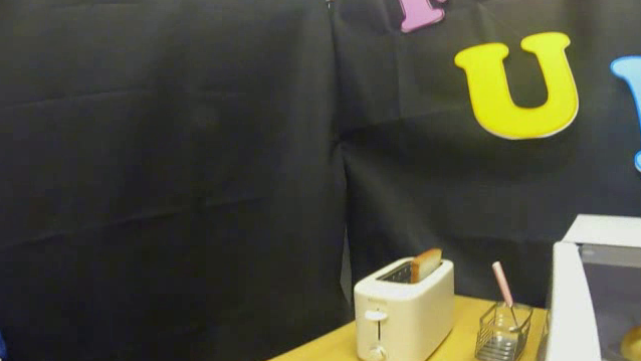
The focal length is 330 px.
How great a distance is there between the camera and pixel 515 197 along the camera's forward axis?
66.1 cm

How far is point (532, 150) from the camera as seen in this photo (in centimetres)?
63.0

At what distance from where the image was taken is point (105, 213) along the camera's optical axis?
0.618 metres

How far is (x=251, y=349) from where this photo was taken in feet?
2.506

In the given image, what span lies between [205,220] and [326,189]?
14.81 inches

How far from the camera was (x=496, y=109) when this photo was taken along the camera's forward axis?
0.699 meters

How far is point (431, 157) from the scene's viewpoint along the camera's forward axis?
837 mm

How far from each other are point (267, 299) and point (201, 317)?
19.3 cm

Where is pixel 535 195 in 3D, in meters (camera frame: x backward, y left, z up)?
(-0.625, -0.474, -0.012)

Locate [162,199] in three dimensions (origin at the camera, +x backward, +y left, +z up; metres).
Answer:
(-0.703, 0.365, -0.035)

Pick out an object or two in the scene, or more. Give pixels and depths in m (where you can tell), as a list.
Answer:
- pink-handled utensil (502, 284): 0.486 m
- small wire basket (502, 339)
- white toaster (403, 315): 0.413 m

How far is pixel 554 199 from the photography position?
588 mm

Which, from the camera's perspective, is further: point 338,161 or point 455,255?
point 338,161

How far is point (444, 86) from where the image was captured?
0.808m

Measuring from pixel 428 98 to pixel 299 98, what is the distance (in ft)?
1.204

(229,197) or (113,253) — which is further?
(229,197)

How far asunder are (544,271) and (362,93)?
0.774 m

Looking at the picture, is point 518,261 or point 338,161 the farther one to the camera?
point 338,161
